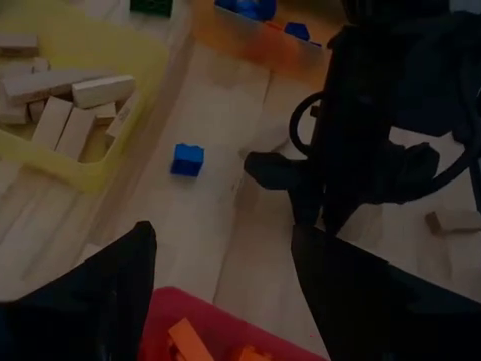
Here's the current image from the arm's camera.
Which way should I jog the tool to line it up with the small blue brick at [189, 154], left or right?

Left.

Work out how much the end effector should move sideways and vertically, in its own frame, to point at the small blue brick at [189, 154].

Left: 2.2 cm, down: 3.6 cm.

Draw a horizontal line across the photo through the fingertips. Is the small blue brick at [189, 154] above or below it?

Above.

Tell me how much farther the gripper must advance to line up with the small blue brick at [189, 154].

24.4 cm.

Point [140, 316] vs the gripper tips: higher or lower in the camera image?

Lower.

